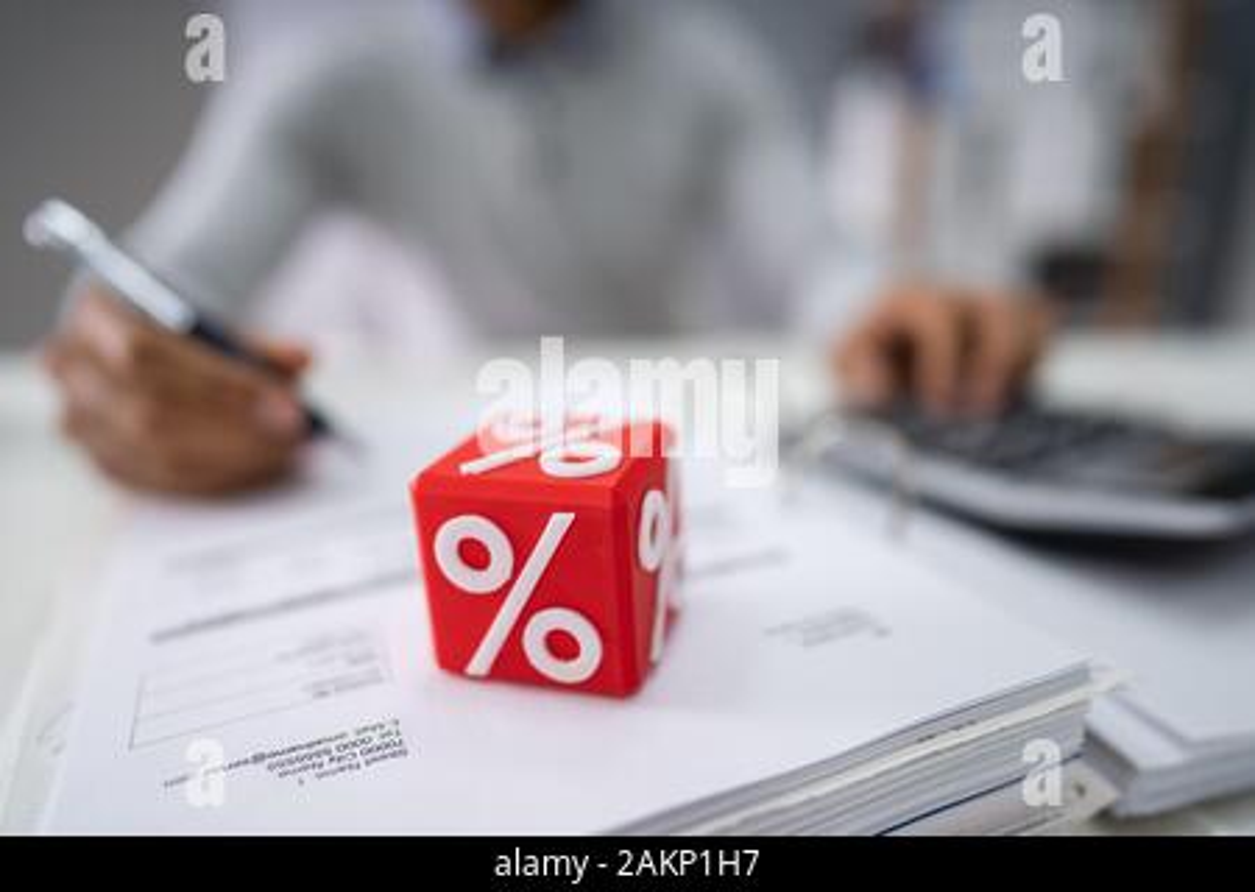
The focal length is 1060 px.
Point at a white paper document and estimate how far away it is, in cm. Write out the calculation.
Pixel: (422, 748)
Opposite edges: (79, 698), (1075, 656)
Size in pixels = √((1075 − 79)² + (698 − 656)²) = 997 px
Real size ≈ 22.5 cm
Depth = focal length × real size / size in pixels = 1060 × 22.5 / 997 = 23.9 cm
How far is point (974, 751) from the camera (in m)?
0.225
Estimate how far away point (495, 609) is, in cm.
23.6
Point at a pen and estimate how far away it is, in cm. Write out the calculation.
Pixel: (149, 294)
Opposite edges: (34, 210), (355, 444)
Size in pixels = √((355 − 34)² + (444 − 210)²) = 397 px
Real size ≈ 12.5 cm
Depth = focal length × real size / size in pixels = 1060 × 12.5 / 397 = 33.4 cm
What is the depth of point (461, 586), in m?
0.236
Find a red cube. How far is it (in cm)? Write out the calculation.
Pixel: (550, 556)
Opposite edges: (497, 678), (614, 425)
Size in pixels = √((614 − 497)² + (678 − 425)²) = 279 px
Real size ≈ 6.1 cm
Depth = focal length × real size / size in pixels = 1060 × 6.1 / 279 = 23.2 cm
